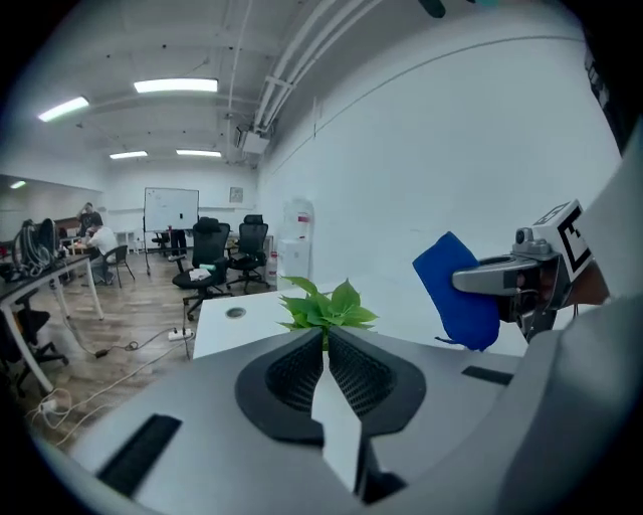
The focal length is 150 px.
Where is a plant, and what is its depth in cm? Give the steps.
Location: (326, 302)
Opposite edges: (289, 311), (376, 317)
Size in pixels = √((376 - 289)² + (317 - 311)²) = 87 px
True size ≈ 14.1 cm
Distance from the camera = focal length × true size / size in pixels = 150 × 14.1 / 87 = 24.3 cm
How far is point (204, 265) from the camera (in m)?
1.601
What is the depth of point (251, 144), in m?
2.858
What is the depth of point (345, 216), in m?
1.226
